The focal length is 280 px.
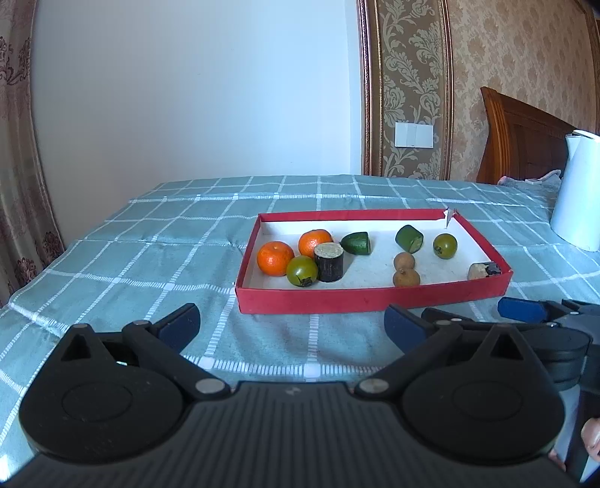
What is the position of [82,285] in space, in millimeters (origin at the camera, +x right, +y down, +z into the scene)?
(-301, 68, 315)

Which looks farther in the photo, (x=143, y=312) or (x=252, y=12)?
(x=252, y=12)

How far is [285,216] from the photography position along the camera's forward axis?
0.426m

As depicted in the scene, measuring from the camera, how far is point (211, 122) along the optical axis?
857 mm

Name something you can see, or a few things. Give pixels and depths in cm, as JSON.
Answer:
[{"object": "checked cloth", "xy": [113, 263], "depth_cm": 36.7}]

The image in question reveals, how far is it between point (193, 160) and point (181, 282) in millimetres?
686

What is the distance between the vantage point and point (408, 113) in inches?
34.16

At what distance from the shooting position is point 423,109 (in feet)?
2.857

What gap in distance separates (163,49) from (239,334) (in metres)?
0.941

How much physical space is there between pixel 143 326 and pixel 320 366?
16.3 centimetres

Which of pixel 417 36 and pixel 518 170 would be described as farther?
pixel 518 170

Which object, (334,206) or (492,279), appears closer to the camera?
(492,279)

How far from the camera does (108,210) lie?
901 mm

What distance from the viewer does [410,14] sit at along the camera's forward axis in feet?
2.309

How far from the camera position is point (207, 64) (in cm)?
76.7

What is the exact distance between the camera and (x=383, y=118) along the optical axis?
0.862m

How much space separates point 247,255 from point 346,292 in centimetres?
13.0

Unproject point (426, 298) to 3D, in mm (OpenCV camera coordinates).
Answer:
(137, 62, 259)
